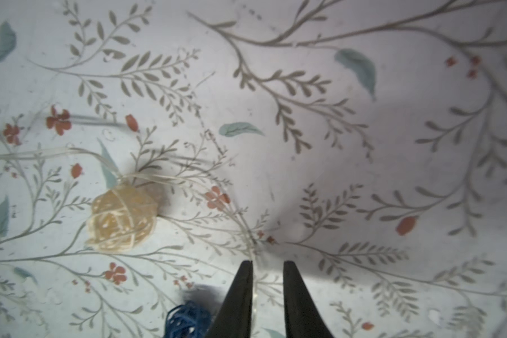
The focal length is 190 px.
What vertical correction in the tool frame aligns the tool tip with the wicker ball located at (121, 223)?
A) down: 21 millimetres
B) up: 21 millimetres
B
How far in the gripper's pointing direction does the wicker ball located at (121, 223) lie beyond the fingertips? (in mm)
10 millimetres
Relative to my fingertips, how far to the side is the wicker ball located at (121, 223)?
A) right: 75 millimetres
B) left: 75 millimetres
B
